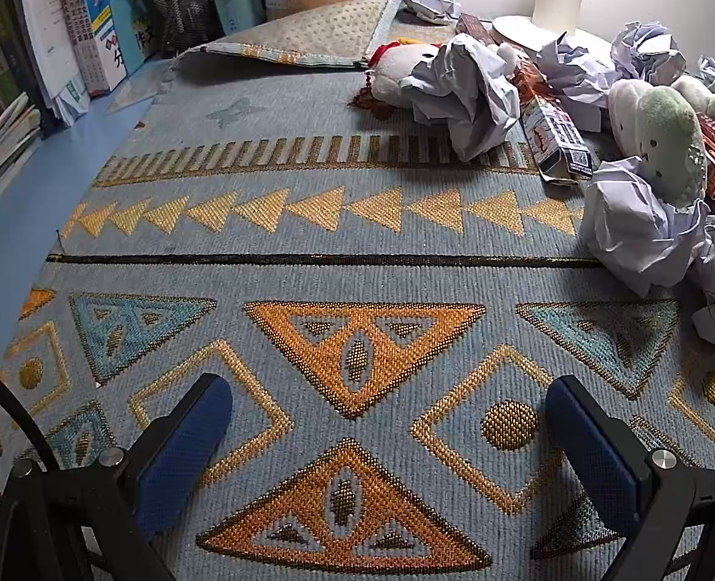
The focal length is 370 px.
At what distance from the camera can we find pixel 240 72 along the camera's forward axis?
0.854 feet

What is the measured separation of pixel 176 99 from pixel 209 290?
7.88 inches

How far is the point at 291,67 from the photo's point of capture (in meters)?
0.257

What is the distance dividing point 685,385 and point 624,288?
50 mm

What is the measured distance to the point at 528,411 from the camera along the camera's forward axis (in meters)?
0.107

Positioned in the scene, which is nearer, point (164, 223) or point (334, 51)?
point (164, 223)

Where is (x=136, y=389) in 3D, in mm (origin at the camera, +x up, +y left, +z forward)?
(-37, 83, 119)

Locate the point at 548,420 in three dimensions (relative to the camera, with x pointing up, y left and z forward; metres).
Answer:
(-0.043, -0.060, 0.104)

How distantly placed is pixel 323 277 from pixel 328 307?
1.3cm

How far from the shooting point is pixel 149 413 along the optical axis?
113 mm

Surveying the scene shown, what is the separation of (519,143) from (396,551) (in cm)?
20.3

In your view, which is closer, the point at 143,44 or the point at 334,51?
the point at 334,51

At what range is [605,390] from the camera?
10.7cm

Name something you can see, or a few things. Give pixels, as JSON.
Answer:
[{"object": "mesh pen cup", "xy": [183, 11]}]

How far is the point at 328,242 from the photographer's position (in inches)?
5.96

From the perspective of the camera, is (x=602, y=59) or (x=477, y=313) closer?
(x=477, y=313)

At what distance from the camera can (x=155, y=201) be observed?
17.6cm

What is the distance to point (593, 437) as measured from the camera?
0.074m
